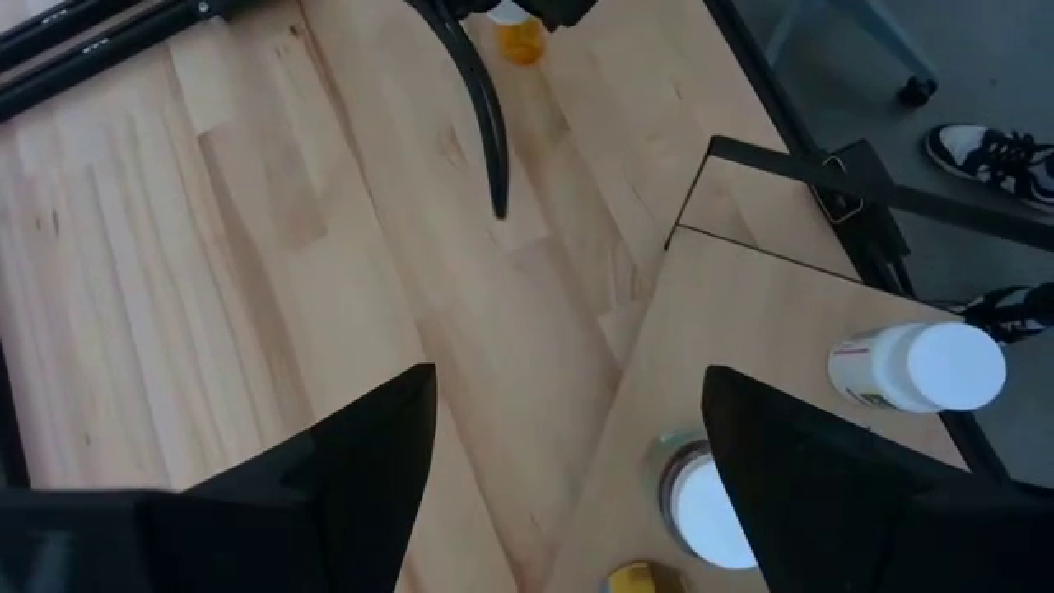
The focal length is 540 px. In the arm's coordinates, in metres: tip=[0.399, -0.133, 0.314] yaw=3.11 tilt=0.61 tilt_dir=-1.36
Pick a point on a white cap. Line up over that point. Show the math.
White cap: at (957, 363)
Going straight down, the gripper lands at: (612, 420)
Offset right in the picture ≈ 0.170 m
Offset up in the picture ≈ 0.024 m
Picture right, in the arm's axes = (cos(yaw), sin(yaw)) = (cos(3.11), sin(3.11)) = (-1.000, 0.032)
Picture up, in the arm's axes = (-sin(yaw), cos(yaw)) = (-0.032, -1.000)
Move = offset right × picture right + offset up × picture up = 0.170 × (-1.000, 0.032) + 0.024 × (-0.032, -1.000) = (-0.171, -0.019) m
Goal = tip + move = (0.399, -0.133) + (-0.171, -0.019) = (0.228, -0.152) m
Distance to move = √((-0.171)² + (-0.019)²) = 0.172 m
Lined up to begin with (within 0.02 m)? 0.172 ≥ 0.02, so no
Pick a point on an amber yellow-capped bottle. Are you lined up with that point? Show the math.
Amber yellow-capped bottle: at (517, 27)
Going straight down, the gripper lands at: (612, 420)
Offset right in the picture ≈ -0.064 m
Offset up in the picture ≈ 0.311 m
Picture right, in the arm's axes = (cos(yaw), sin(yaw)) = (cos(3.11), sin(3.11)) = (-1.000, 0.032)
Picture up, in the arm's axes = (-sin(yaw), cos(yaw)) = (-0.032, -1.000)
Move = offset right × picture right + offset up × picture up = -0.064 × (-1.000, 0.032) + 0.311 × (-0.032, -1.000) = (0.054, -0.313) m
Goal = tip + move = (0.399, -0.133) + (0.054, -0.313) = (0.453, -0.446) m
Distance to move = √(0.054² + (-0.313)²) = 0.318 m
Lined up (within 0.02 m)? 0.318 ≥ 0.02, so no
